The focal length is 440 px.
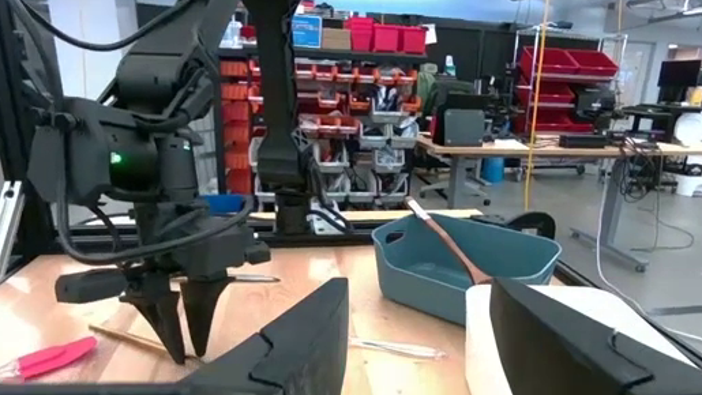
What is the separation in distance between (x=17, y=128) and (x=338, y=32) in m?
1.938

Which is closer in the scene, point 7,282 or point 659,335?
point 659,335

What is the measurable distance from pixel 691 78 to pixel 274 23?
458.1cm

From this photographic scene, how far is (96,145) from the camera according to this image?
31.9cm

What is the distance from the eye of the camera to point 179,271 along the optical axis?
1.261 feet

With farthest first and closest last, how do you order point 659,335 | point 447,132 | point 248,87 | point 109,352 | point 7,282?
point 248,87, point 447,132, point 7,282, point 109,352, point 659,335

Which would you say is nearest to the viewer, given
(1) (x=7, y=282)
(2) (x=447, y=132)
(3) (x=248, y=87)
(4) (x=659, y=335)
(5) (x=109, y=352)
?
(4) (x=659, y=335)

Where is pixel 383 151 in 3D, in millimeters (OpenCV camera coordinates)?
(179, -243, 2377)

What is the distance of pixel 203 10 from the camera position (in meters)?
0.430

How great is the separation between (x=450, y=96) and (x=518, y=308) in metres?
2.354

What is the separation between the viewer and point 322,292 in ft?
0.311

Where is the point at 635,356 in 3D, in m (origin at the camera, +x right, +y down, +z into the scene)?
(0.043, 0.024, 0.062)

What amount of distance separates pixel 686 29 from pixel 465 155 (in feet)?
14.258

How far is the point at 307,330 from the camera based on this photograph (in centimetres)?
7.4

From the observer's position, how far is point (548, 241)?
0.507 metres

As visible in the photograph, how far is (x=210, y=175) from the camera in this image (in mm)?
2817

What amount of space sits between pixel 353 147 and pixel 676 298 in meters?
2.004

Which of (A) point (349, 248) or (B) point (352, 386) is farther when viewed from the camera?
(A) point (349, 248)

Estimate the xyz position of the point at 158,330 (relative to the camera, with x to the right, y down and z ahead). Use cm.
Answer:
(-17.0, 11.8, 39.3)

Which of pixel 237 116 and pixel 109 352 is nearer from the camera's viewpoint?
pixel 109 352

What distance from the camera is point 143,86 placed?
0.379 m

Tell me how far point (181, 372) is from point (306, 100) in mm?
2117

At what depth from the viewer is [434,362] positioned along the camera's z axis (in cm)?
41.1
